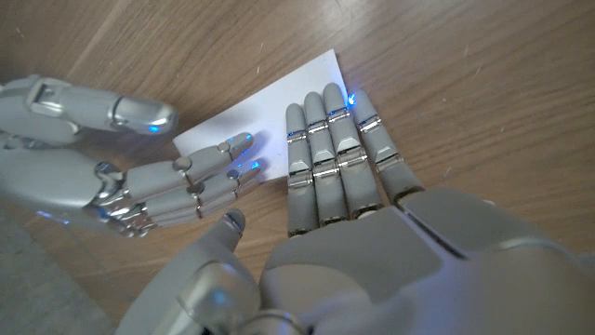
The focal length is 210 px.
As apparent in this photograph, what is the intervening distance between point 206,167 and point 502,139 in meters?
0.218

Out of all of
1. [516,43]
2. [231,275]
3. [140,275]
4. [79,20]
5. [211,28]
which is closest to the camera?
[231,275]

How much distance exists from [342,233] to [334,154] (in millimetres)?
59

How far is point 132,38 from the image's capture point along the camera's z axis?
0.212m

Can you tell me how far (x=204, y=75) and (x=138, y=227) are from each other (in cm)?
14.1

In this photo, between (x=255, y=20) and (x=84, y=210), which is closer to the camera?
(x=84, y=210)

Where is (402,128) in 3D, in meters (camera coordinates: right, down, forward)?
(0.088, -0.033, 0.168)

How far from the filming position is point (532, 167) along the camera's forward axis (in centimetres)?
15.1

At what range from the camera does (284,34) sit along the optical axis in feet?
0.548

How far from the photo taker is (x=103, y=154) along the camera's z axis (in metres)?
0.306

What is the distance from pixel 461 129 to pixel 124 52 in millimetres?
327

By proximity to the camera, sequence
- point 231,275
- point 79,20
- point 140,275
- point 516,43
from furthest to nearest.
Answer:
point 140,275 → point 79,20 → point 516,43 → point 231,275

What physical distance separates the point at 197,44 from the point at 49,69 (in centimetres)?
23.8

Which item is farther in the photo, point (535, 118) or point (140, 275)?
point (140, 275)

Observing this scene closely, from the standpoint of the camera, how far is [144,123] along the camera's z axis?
125mm

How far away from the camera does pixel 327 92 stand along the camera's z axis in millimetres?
158

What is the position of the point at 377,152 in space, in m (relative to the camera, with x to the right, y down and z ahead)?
(0.048, -0.011, 0.117)

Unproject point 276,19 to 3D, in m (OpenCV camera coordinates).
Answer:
(-0.013, -0.112, 0.164)

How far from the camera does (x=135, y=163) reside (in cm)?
29.2

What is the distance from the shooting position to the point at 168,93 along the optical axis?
22.7cm

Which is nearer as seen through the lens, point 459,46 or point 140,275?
point 459,46

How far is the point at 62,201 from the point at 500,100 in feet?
0.957

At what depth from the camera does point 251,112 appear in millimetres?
203
